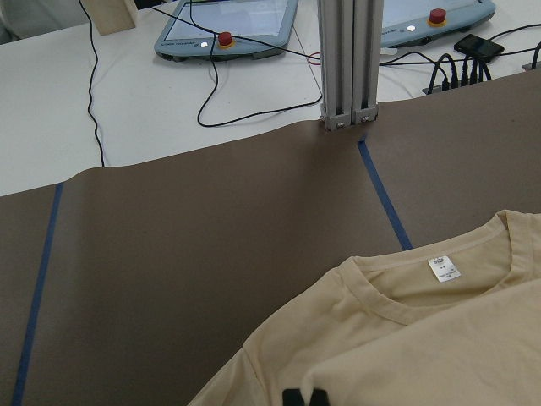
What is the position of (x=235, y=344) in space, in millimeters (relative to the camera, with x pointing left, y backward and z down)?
(34, -365, 133)

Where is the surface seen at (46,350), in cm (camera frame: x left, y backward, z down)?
(22.5, -38.8, 14.8)

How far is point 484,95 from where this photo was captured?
510 millimetres

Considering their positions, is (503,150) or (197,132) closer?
(503,150)

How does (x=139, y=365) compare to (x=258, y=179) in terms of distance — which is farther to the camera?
(x=258, y=179)

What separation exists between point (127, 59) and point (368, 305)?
2.606 ft

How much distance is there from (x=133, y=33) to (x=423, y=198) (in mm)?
841

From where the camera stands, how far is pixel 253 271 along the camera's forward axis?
408mm

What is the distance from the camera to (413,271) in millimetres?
381

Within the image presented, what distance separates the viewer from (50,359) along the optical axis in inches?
15.02

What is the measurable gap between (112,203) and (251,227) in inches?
7.40

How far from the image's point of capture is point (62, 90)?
0.857 m

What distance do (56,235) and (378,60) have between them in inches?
17.02

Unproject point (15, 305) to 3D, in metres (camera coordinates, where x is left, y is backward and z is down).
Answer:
(0.279, -0.424, 0.113)

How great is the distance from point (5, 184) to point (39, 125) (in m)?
0.153

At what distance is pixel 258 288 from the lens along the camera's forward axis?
39.6cm

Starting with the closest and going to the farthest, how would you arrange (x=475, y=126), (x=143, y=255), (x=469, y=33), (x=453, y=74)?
(x=143, y=255) < (x=475, y=126) < (x=453, y=74) < (x=469, y=33)

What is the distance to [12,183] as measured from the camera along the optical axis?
705mm

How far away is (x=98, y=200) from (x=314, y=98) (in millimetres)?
418

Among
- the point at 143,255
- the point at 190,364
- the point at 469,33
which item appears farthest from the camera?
the point at 469,33

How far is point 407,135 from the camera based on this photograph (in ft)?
1.598

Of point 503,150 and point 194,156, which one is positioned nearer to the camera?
point 503,150

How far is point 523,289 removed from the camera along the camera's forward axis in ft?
1.102
